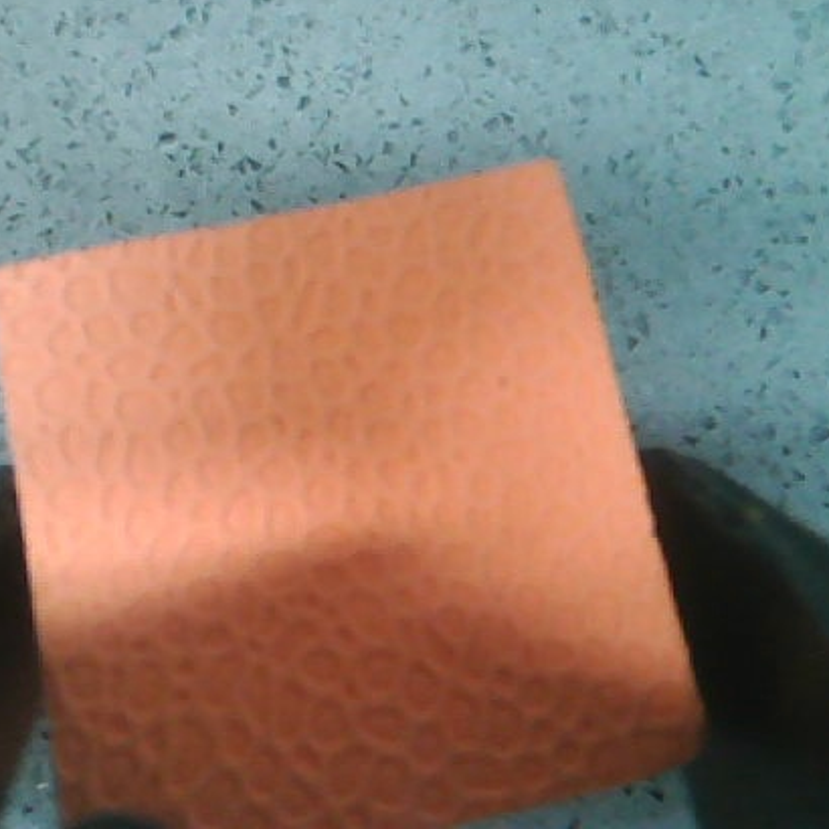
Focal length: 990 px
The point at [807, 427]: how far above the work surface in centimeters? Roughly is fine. about 0 cm
